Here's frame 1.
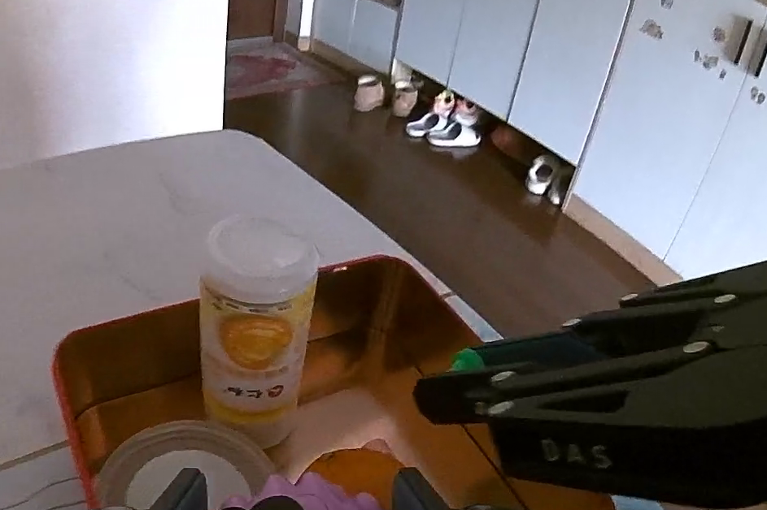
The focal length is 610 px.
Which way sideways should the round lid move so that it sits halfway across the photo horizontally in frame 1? right
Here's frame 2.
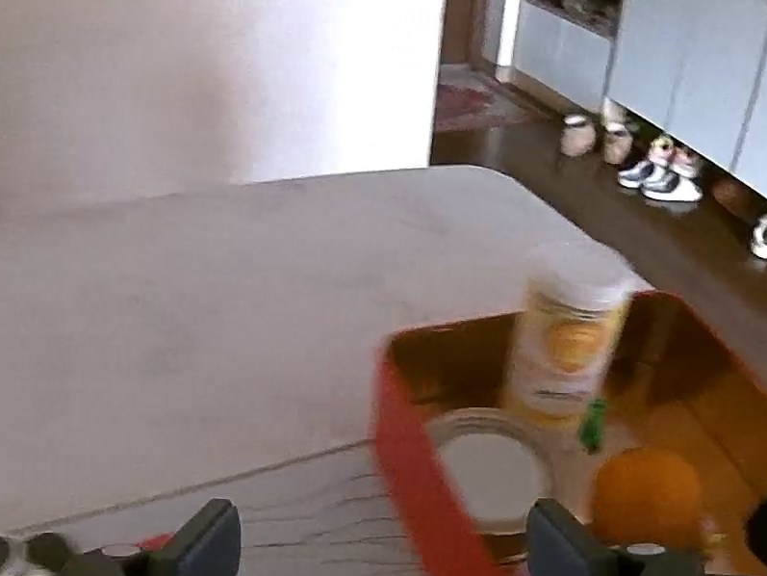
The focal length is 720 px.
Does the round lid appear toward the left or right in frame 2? right
